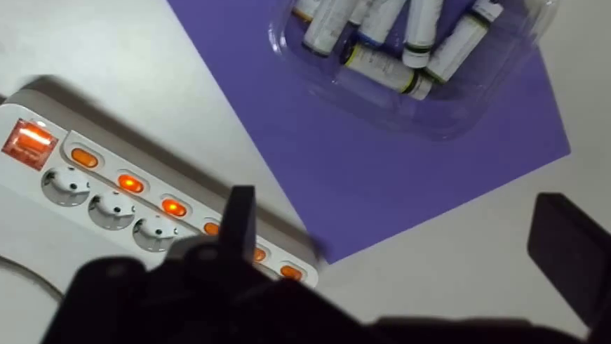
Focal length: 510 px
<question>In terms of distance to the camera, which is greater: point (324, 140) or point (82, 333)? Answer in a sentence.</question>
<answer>It would be point (324, 140).</answer>
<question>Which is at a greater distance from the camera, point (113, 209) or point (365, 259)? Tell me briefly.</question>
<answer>point (365, 259)</answer>
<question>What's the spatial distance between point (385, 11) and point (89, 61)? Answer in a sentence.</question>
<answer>They're about 9.6 inches apart.</answer>
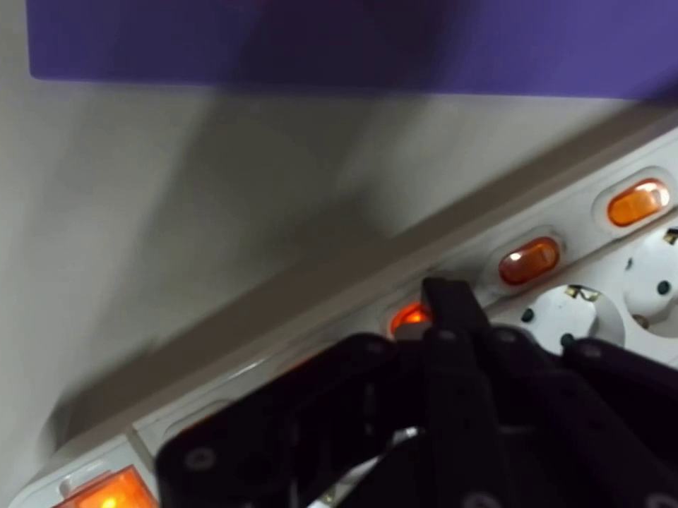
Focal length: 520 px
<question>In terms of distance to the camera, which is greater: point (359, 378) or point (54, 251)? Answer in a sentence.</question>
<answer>It would be point (54, 251).</answer>
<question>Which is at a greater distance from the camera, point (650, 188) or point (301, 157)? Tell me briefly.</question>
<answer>point (301, 157)</answer>
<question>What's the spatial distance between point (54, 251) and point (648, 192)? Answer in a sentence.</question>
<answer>They're about 8.5 inches apart.</answer>
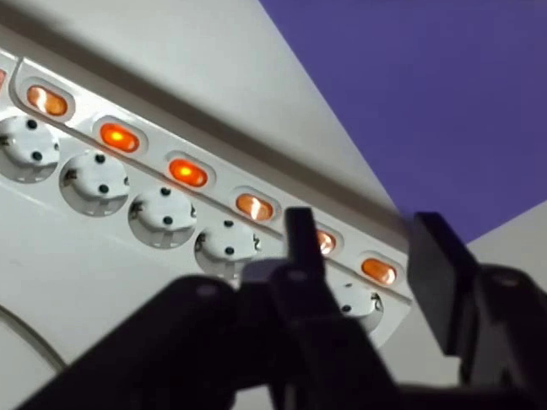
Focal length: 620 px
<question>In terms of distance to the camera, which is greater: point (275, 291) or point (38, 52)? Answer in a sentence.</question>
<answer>It would be point (38, 52).</answer>
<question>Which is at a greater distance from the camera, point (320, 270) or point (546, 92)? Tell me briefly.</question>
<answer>point (546, 92)</answer>
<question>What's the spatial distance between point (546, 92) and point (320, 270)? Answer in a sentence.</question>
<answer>They're about 11.1 inches apart.</answer>
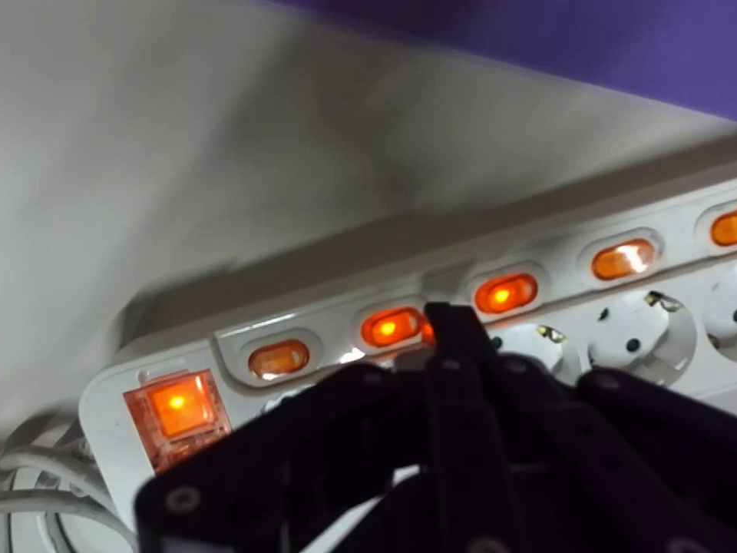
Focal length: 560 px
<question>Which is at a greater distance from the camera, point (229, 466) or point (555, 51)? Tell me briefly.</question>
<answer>point (555, 51)</answer>
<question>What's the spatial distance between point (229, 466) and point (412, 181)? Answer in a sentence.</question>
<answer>They're about 6.2 inches apart.</answer>
